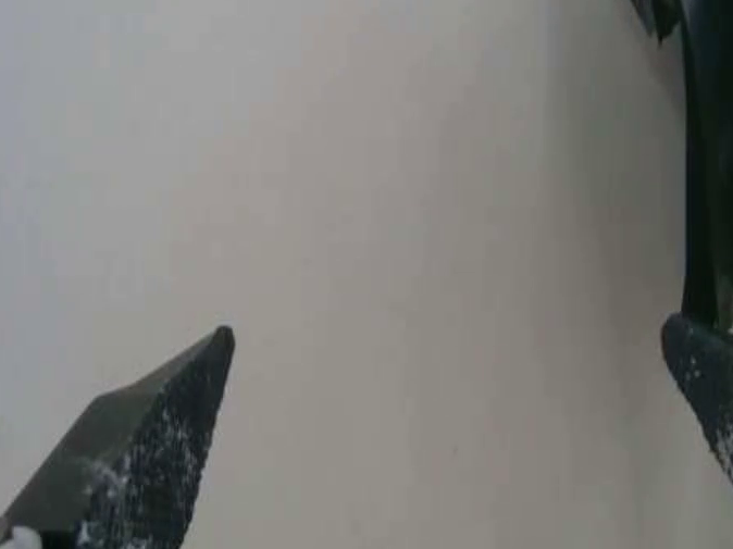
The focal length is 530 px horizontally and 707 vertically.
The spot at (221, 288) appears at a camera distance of 39.9 cm.
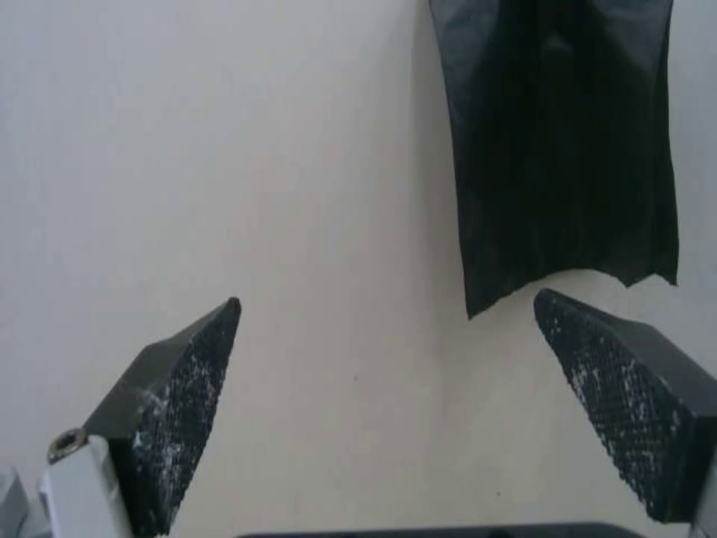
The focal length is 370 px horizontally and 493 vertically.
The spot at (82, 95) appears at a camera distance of 41.3 cm.
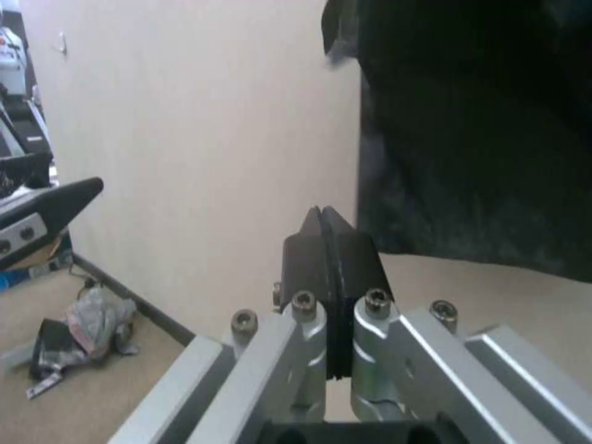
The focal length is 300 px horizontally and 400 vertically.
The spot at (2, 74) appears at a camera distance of 181.3 cm.
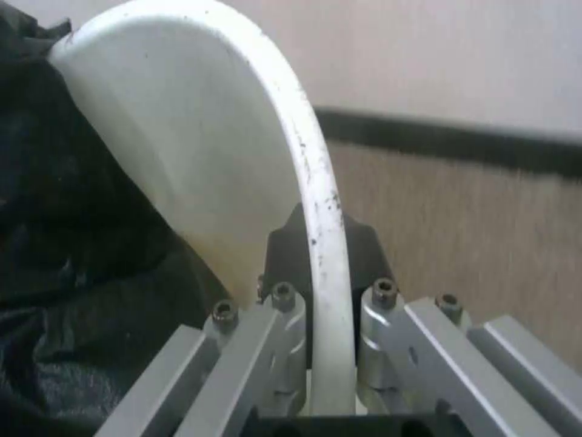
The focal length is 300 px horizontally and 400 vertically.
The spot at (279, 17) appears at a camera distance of 39.8 cm.
